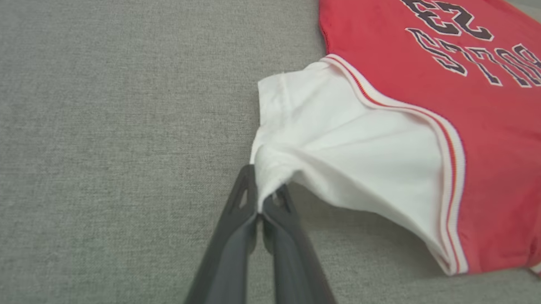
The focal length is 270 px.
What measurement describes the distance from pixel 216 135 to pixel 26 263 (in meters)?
0.11

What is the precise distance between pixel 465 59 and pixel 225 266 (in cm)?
28.7

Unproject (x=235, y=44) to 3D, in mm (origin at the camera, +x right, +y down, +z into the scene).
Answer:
(-27, -82, 205)

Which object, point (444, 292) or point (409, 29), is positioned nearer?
point (444, 292)

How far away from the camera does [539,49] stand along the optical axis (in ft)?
0.99

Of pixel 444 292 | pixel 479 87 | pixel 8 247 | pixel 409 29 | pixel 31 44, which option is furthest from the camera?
pixel 409 29

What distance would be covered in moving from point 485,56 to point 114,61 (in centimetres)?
32.0

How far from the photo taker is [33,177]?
124 mm

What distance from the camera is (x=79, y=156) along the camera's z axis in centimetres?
13.5

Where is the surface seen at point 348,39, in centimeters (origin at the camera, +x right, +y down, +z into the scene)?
(6.4, -9.4, 23.2)

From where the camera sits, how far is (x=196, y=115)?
163 millimetres

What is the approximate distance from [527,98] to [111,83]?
1.037 ft

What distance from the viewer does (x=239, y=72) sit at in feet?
0.62

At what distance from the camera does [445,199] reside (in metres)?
0.14

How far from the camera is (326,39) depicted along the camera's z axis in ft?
0.74

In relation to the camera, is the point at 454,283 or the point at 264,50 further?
the point at 264,50

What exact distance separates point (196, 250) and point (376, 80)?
16.5 cm

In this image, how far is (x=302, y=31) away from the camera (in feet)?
0.75

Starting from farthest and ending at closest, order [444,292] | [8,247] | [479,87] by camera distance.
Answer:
[479,87], [444,292], [8,247]

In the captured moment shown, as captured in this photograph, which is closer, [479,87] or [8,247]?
[8,247]

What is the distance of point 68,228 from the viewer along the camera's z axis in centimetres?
11.7

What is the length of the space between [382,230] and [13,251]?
0.18 m

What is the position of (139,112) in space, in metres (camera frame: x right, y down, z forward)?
(-0.079, -0.024, 0.156)
